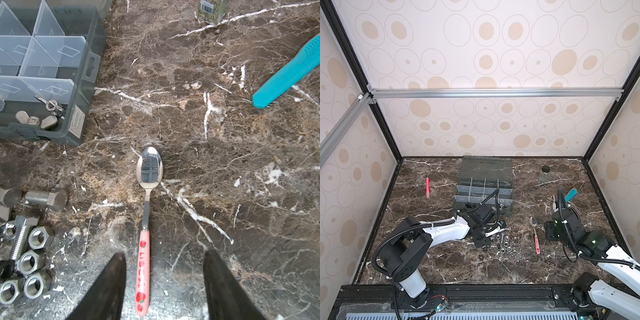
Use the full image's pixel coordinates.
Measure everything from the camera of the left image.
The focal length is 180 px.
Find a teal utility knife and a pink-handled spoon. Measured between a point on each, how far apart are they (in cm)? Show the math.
Teal utility knife: pixel (294, 69), depth ≈ 25.4 cm
Pink-handled spoon: pixel (148, 171), depth ≈ 22.3 cm
Gap in the image plane ≈ 24.3 cm
Depth gap = 25.4 - 22.3 = 3.1 cm
Total distance = √(gap in the image plane² + depth gap²) = √(24.3² + 3.1²) = 24.5 cm
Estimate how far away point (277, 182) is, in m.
0.228
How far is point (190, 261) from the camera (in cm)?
21.2
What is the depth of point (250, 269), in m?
0.205
